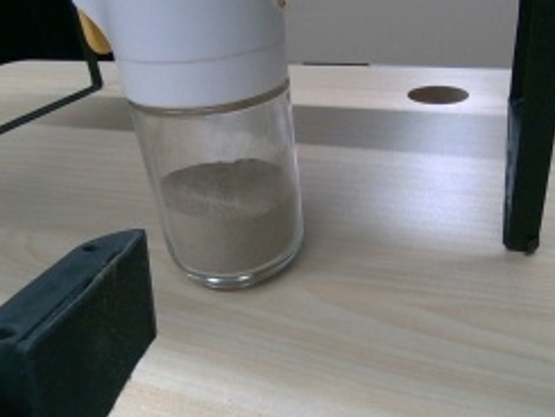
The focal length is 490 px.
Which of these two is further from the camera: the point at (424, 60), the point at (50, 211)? The point at (424, 60).
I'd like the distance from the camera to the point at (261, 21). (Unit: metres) 0.156m.
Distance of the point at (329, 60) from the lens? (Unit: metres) 1.408m.
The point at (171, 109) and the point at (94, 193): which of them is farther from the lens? The point at (94, 193).
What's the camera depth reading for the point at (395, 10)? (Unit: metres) 1.257m.
